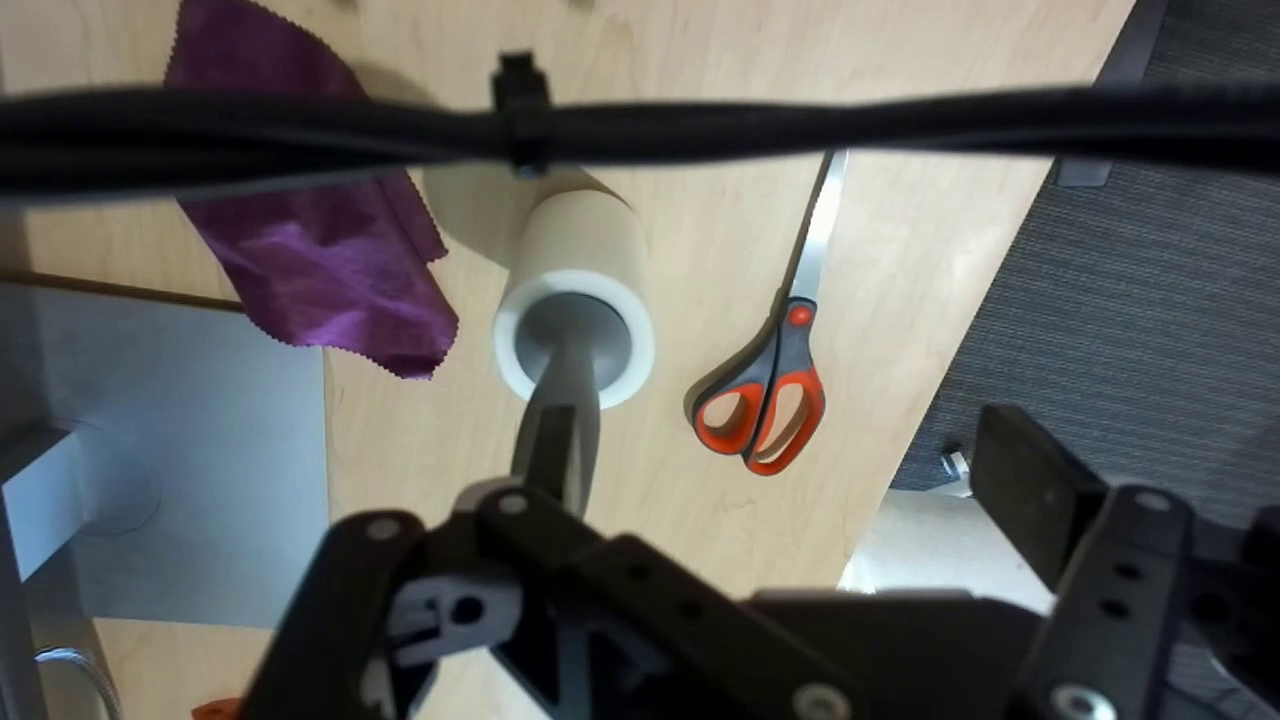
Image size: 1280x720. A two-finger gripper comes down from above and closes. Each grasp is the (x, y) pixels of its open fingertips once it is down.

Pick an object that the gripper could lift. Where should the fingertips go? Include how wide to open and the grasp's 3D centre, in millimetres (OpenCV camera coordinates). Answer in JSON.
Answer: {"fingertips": [[719, 361], [819, 434]], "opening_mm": 83, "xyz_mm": [74, 22, 431]}

